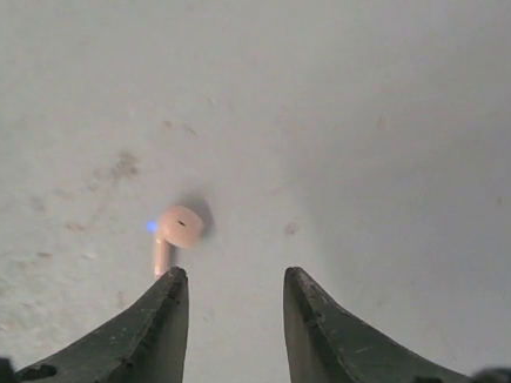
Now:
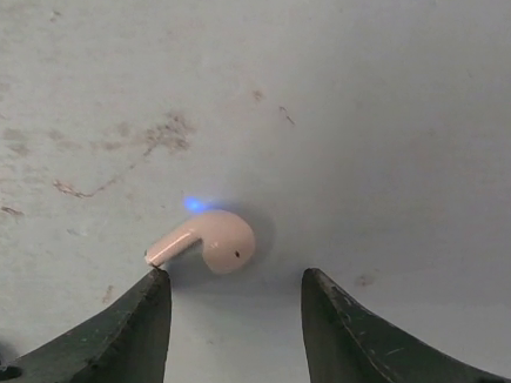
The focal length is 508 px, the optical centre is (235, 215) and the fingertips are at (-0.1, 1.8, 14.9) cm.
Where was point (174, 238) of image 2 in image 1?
[152, 242]
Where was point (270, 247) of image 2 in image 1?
[215, 223]
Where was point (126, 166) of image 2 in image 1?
[105, 198]
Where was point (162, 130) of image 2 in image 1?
[120, 166]
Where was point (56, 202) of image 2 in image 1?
[69, 238]
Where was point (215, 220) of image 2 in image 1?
[169, 212]
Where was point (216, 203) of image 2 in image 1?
[168, 204]
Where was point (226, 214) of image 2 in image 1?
[175, 207]
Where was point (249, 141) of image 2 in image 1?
[174, 154]
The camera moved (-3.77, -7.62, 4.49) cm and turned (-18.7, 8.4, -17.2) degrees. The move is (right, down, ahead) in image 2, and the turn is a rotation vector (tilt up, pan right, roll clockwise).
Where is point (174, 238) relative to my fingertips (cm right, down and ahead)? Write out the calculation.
Same point in image 1: (152, 242)
Lens distortion: small
Without the rotation = (152, 242) rotated by (18.7, -8.4, 17.2) degrees = (89, 32)
Disparity in y = 32 − 238 = -206 px
Pixels from centre = 32 − 215 = -183 px
Depth = (focal length × move down − pixels from centre × move ahead) / disparity = (508 × (-7.62) − (-183) × 4.49) / (-206) = (-3870.96 − (-821.67)) / (-206) = -3049.29 / (-206) = 14.8 cm
Right of the camera = (x − centre x) × depth / focal length = (174 − 235) × 14.8 / 508 = -1.8 cm
Down from the camera = (y − centre y) × depth / focal length = (238 − 215) × 14.8 / 508 = 0.7 cm
Offset = (right, down, depth) − fingertips = (-1.8, 0.7, 14.8) − (-0.1, 1.8, 14.9) = (-1.7, -1.1, -0.1) cm
Between the fingers? maybe
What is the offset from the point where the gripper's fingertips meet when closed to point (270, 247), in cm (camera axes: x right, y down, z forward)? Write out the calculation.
Same point in image 1: (215, 223)
Lens distortion: small
Without the rotation = (215, 223) rotated by (18.7, -8.4, 17.2) degrees = (161, 34)
Disparity in y = 34 − 247 = -213 px
Pixels from centre = 34 − 215 = -181 px
Depth = (focal length × move down − pixels from centre × move ahead) / disparity = (508 × (-7.62) − (-181) × 4.49) / (-213) = (-3870.96 − (-812.69)) / (-213) = -3058.27 / (-213) = 14.4 cm
Right of the camera = (x − centre x) × depth / focal length = (270 − 235) × 14.4 / 508 = 1.0 cm
Down from the camera = (y − centre y) × depth / focal length = (247 − 215) × 14.4 / 508 = 0.9 cm
Offset = (right, down, depth) − fingertips = (1.0, 0.9, 14.4) − (-0.1, 1.8, 14.9) = (1.1, -0.9, -0.5) cm
Between the fingers? yes
